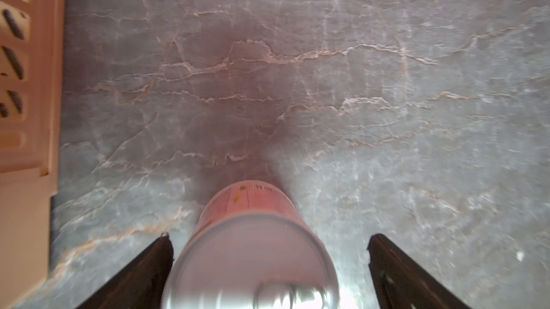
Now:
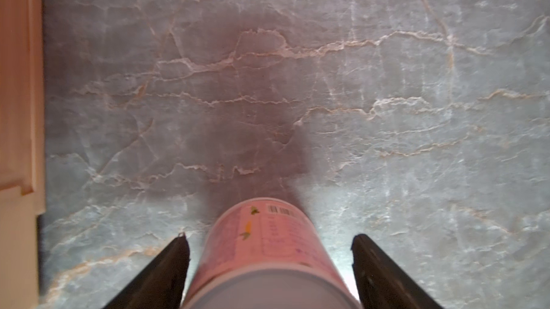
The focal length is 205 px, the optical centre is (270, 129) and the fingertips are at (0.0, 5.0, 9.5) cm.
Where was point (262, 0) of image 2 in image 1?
[251, 16]
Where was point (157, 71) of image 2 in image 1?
[161, 73]
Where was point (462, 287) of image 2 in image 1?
[421, 258]
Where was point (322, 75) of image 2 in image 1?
[300, 78]
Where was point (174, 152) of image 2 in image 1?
[174, 141]
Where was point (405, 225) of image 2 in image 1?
[372, 205]
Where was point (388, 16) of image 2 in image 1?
[353, 32]
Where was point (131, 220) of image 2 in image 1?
[135, 201]
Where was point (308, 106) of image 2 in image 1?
[289, 103]
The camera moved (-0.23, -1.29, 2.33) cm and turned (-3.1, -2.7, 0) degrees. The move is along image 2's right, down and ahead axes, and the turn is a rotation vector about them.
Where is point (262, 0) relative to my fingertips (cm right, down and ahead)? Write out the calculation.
Match in image 1: (251, 16)
Lens distortion: small
With the camera's turn undone = (251, 16) rotated by (3.1, 2.7, 0) degrees = (260, 1)
Disparity in x = 260 - 262 = -2 px, too small to triangulate
Depth by eye ≈ 12.4 cm
Right of the camera ≈ -0.4 cm
Down from the camera ≈ -7.4 cm
From the fingertips = (right, down, depth) - fingertips = (-0.4, -7.4, 12.4) - (0.0, 5.0, 9.5) = (-0.4, -12.4, 2.9) cm
Between the fingers? no
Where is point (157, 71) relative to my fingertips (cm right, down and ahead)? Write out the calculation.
Match in image 1: (161, 73)
Lens distortion: small, but non-square pixels can throw off triangulation
Depth by eye ≈ 12.0 cm
Right of the camera ≈ -6.6 cm
Down from the camera ≈ -3.2 cm
From the fingertips = (right, down, depth) - fingertips = (-6.6, -3.2, 12.0) - (0.0, 5.0, 9.5) = (-6.6, -8.2, 2.5) cm
Between the fingers? no
